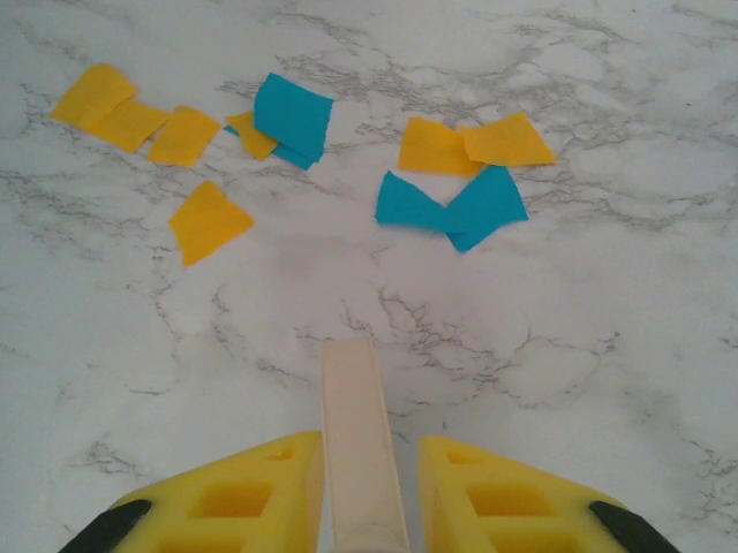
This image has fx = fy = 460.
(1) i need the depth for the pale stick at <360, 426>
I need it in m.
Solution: Roughly 0.089 meters
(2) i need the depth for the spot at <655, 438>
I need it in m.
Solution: Roughly 0.248 meters
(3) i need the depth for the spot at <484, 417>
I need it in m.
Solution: Roughly 0.252 meters
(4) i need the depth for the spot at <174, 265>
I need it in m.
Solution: Roughly 0.288 meters
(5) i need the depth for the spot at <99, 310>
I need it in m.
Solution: Roughly 0.273 meters
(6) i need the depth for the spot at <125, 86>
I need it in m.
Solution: Roughly 0.350 meters
